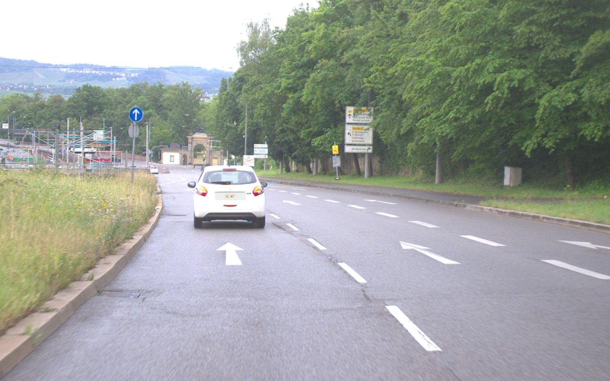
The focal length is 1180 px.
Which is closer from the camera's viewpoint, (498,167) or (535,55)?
(535,55)

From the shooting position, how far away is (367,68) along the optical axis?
260 feet

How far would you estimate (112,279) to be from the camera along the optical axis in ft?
47.6

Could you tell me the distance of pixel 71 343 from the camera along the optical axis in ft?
33.4

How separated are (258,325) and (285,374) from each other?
253 cm

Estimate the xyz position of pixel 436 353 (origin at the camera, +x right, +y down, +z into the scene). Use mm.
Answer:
(1094, 1352, 9831)

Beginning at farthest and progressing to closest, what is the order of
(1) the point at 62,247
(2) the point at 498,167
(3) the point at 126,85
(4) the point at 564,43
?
(2) the point at 498,167 → (3) the point at 126,85 → (4) the point at 564,43 → (1) the point at 62,247

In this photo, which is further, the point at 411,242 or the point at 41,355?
the point at 411,242

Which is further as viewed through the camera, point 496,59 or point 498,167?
point 498,167

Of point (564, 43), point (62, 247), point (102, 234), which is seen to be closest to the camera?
point (62, 247)

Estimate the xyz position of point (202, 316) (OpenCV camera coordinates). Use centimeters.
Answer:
(-105, 128, 1210)

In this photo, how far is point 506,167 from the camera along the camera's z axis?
55178mm

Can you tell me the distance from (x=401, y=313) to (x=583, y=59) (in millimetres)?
35505

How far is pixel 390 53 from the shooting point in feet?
224

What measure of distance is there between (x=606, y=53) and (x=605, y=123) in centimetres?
233

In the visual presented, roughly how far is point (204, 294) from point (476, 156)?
39061 mm

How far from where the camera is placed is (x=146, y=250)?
65.1 ft

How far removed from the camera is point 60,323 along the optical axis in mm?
10527

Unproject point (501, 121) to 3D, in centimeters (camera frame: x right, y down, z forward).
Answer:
(712, -250, 4284)

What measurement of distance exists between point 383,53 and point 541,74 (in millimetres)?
28209

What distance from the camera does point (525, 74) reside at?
40.8 metres

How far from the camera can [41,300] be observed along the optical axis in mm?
10827

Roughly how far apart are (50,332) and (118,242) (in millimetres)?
8118
